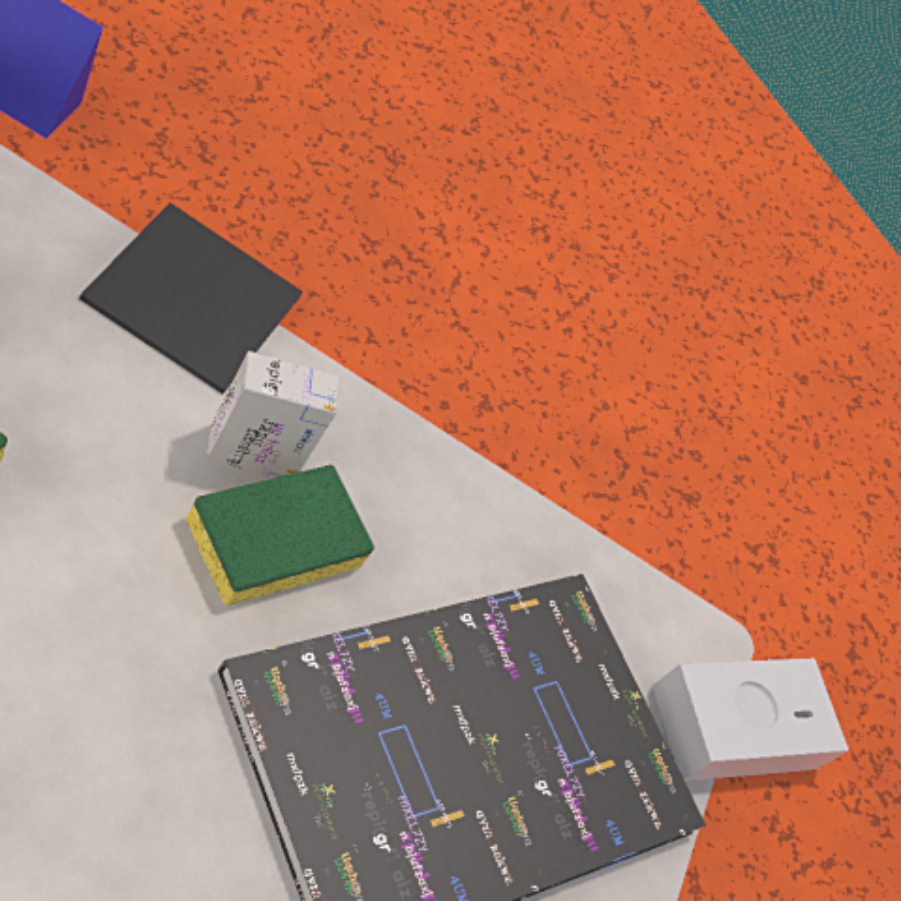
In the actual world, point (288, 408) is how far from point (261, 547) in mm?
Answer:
78
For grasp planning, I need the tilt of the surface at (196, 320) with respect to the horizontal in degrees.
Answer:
0
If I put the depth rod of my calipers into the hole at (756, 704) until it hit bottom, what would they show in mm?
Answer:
3
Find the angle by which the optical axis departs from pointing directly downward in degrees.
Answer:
41
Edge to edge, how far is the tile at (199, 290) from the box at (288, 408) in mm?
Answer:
24
